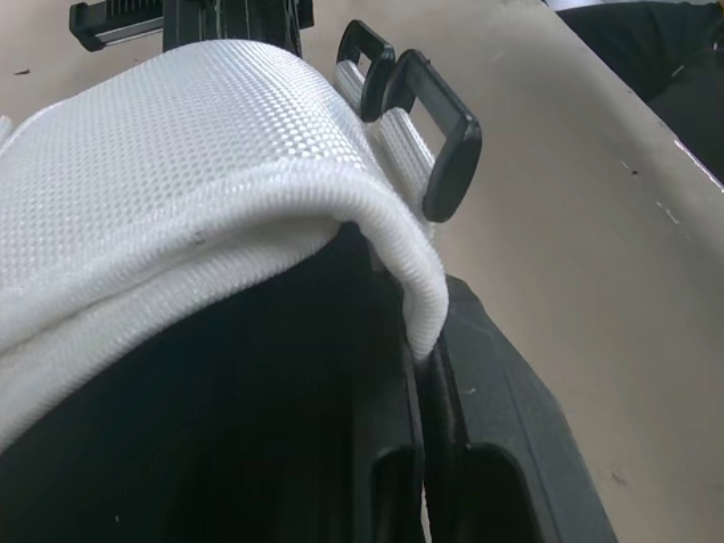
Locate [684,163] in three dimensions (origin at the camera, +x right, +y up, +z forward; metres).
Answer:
(0.103, 0.034, 0.166)

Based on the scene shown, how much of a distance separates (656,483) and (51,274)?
105 millimetres

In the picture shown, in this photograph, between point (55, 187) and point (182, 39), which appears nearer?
point (55, 187)

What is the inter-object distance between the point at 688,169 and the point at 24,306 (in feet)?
0.591

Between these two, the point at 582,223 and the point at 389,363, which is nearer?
the point at 389,363

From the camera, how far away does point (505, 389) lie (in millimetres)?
63

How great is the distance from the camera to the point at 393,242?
0.062 meters

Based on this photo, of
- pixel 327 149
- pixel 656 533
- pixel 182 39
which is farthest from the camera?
pixel 182 39

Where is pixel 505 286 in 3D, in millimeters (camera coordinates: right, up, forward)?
(36, -4, 130)

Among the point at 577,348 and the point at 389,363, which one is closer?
the point at 389,363

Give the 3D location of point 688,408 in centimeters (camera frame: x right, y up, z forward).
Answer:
(6.7, -2.8, 10.7)

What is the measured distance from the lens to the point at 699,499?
9.5 cm

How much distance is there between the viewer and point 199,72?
8.2cm

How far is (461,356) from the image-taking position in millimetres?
66

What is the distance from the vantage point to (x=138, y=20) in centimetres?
16.0

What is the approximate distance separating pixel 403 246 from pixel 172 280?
27 millimetres

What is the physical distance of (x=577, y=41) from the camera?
22.9cm

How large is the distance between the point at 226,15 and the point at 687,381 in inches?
5.35

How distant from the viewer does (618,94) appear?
0.196 m

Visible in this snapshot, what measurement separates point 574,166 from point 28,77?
0.212m

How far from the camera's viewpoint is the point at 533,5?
259mm

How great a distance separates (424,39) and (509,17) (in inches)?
2.03

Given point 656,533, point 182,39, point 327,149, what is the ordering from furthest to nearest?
point 182,39 > point 656,533 > point 327,149
